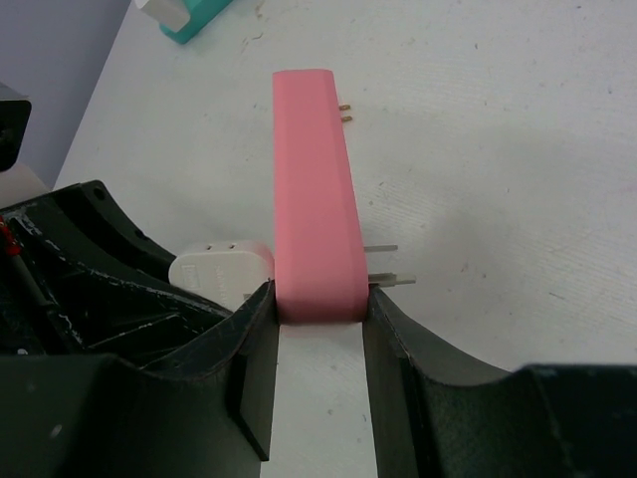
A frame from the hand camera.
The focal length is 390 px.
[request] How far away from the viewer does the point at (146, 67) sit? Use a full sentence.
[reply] The point at (146, 67) has a depth from the camera of 55.7 cm.
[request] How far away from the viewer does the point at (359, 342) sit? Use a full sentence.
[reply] The point at (359, 342) has a depth from the camera of 32.2 cm.
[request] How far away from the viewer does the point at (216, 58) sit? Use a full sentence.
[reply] The point at (216, 58) has a depth from the camera of 48.4 cm.
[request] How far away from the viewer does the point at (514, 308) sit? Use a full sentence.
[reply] The point at (514, 308) has a depth from the camera of 27.2 cm.
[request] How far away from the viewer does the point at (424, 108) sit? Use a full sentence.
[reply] The point at (424, 108) has a depth from the camera of 33.3 cm.
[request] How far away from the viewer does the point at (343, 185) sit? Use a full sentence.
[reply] The point at (343, 185) has a depth from the camera of 14.7 cm.
